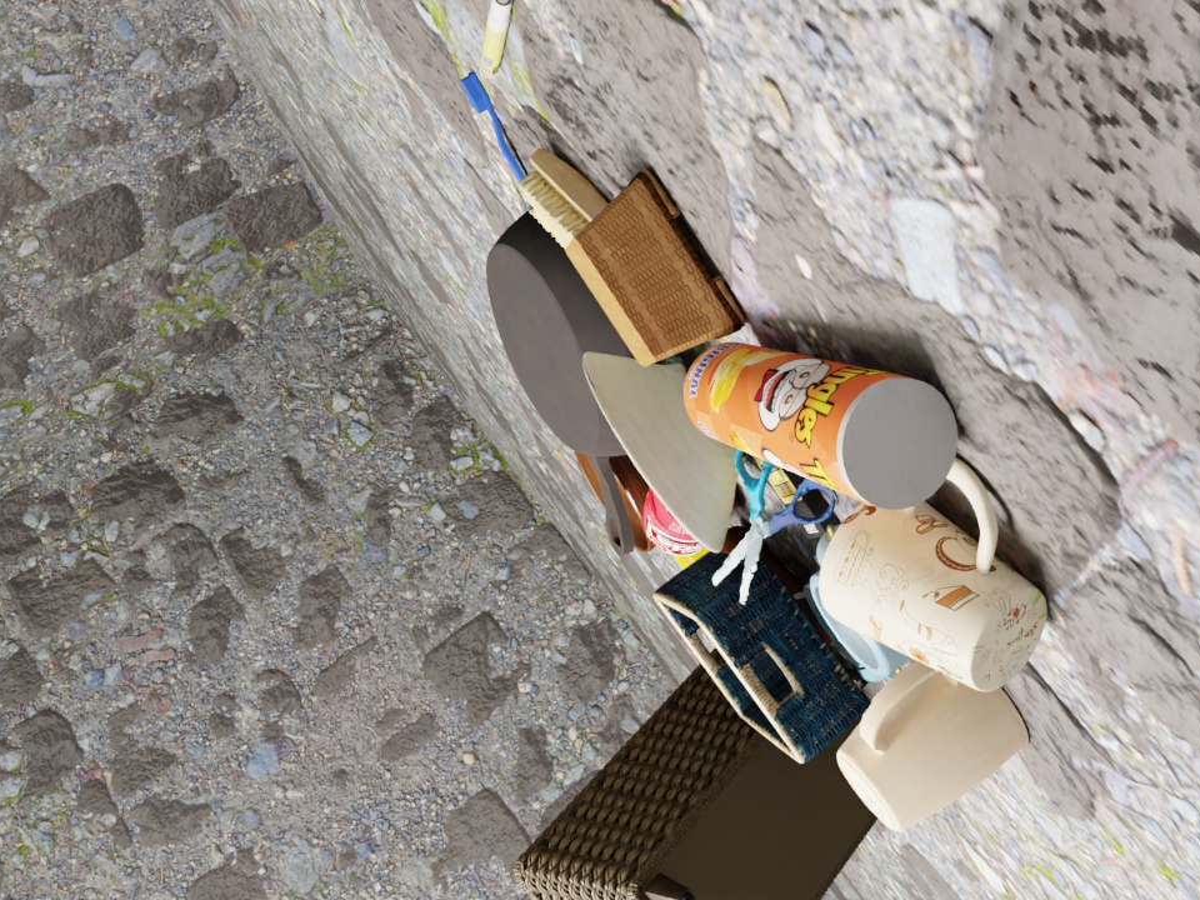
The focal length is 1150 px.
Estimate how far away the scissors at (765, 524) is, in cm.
79.8
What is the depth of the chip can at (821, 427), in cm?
61.9
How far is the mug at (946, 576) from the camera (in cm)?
58.9
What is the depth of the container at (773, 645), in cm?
93.1
